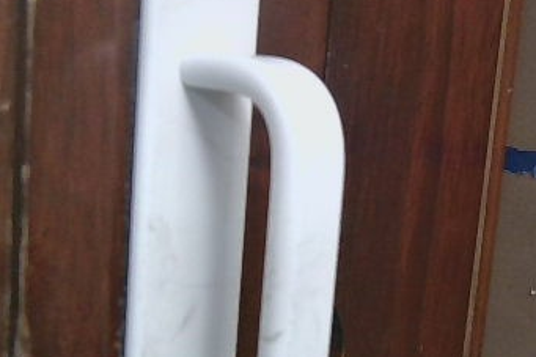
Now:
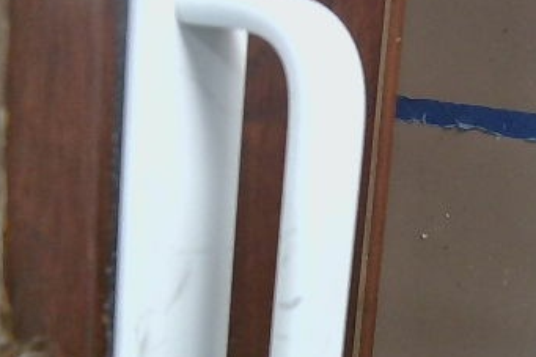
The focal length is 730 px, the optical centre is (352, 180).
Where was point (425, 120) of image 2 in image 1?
[535, 173]
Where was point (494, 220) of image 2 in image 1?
out of view
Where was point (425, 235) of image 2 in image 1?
[534, 292]
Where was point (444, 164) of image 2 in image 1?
out of view
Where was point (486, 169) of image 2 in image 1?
out of view
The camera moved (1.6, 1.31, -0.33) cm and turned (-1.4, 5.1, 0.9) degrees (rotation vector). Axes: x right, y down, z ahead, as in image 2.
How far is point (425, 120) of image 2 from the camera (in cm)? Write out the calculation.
In image 1: (535, 173)
Lens distortion: small
Corrected for the turn = (535, 173) rotated by (1.4, -5.1, -0.9) degrees = (467, 153)
Shift in x = 467 − 425 = 42 px
Pixels from centre = 467 − 352 = 115 px
Depth = (focal length × move right − pixels from centre × move ahead) ÷ shift = (730 × 1.6 − 115 × (-0.33)) ÷ 42 = (1168 − (-37.95)) ÷ 42 = 1205.95 ÷ 42 = 28.7 cm
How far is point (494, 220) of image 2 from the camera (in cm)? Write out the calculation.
In image 1: out of view, so can't triangulate
Depth ≈ 27.0 cm
